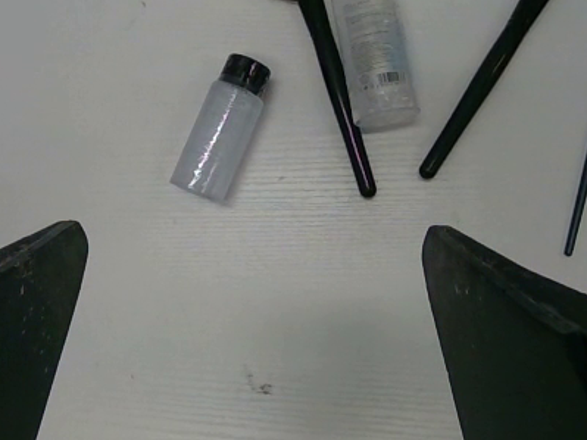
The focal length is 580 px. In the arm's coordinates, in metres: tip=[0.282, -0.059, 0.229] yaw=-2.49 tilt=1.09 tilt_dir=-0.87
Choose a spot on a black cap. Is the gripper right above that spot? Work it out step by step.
Black cap: pixel (246, 72)
Where the gripper would land: (300, 265)
Error right in the image ≈ -0.030 m
Error up in the image ≈ 0.114 m
Image right, in the arm's axes = (cos(yaw), sin(yaw)) = (cos(-2.49), sin(-2.49)) = (-0.795, -0.606)
Image up, in the arm's axes = (-sin(yaw), cos(yaw)) = (0.606, -0.795)
Move = error right × image right + error up × image up = -0.030 × (-0.795, -0.606) + 0.114 × (0.606, -0.795) = (0.093, -0.072) m
New position = tip + move = (0.282, -0.059) + (0.093, -0.072) = (0.375, -0.131) m
Distance to move = √(0.093² + (-0.072)²) = 0.118 m
Lined up (within 0.02 m)? 0.118 ≥ 0.02, so no
